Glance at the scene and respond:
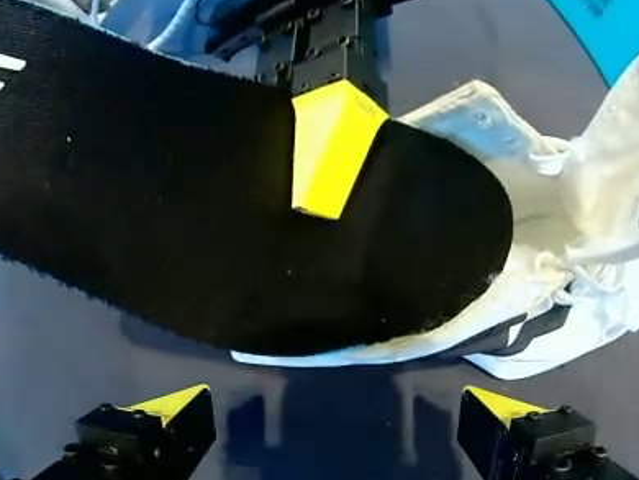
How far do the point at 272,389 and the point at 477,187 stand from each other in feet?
0.485

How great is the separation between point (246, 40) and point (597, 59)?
386 millimetres

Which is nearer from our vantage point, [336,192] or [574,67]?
[336,192]

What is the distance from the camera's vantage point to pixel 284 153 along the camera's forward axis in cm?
9.6

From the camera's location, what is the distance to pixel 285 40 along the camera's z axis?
0.112m

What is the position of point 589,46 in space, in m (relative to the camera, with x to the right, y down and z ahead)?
(0.311, -0.240, 0.266)

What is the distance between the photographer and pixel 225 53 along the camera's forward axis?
151 millimetres

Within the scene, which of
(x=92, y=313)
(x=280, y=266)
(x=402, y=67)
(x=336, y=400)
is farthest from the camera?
(x=402, y=67)

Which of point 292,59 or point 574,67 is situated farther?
point 574,67

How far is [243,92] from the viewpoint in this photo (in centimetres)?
8.4

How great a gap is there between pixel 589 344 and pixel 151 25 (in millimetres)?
513

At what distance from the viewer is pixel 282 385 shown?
180 mm

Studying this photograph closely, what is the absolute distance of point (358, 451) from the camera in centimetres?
16.4

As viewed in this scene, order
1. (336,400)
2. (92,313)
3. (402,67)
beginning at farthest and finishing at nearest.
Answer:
(402,67) → (92,313) → (336,400)

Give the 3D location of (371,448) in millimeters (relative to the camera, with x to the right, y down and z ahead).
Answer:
(28, 114, 164)

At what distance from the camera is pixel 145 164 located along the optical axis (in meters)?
0.067

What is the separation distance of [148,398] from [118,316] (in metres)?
0.059

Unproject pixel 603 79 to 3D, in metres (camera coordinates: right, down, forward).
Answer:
(0.312, -0.190, 0.256)

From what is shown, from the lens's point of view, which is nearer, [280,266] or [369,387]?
[280,266]

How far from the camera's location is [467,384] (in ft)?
0.563

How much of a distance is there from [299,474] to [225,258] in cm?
14.9

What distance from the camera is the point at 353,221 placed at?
108 millimetres

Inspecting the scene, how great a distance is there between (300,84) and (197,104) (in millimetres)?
37
